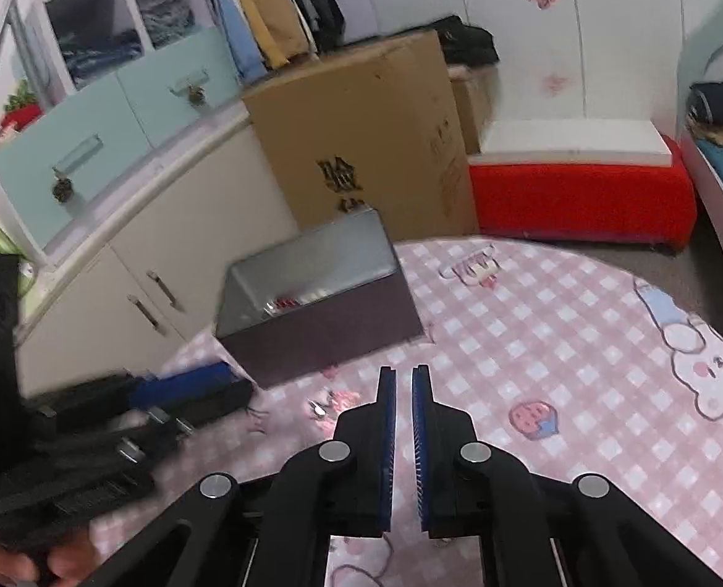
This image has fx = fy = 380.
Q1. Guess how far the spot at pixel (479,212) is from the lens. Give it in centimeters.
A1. The camera is separated from the spot at pixel (479,212) by 127.1 cm.

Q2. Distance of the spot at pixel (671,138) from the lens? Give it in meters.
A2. From the viewpoint of this photo, the spot at pixel (671,138) is 1.015 m away.

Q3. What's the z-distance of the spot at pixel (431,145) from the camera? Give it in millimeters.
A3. Measured from the camera, the spot at pixel (431,145) is 844 mm away.

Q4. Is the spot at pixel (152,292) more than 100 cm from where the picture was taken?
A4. No.

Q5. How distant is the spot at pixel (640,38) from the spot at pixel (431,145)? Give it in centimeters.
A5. The distance of the spot at pixel (431,145) from the spot at pixel (640,38) is about 94.5 cm.

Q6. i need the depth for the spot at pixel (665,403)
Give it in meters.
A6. The range from the camera to the spot at pixel (665,403) is 0.175 m.

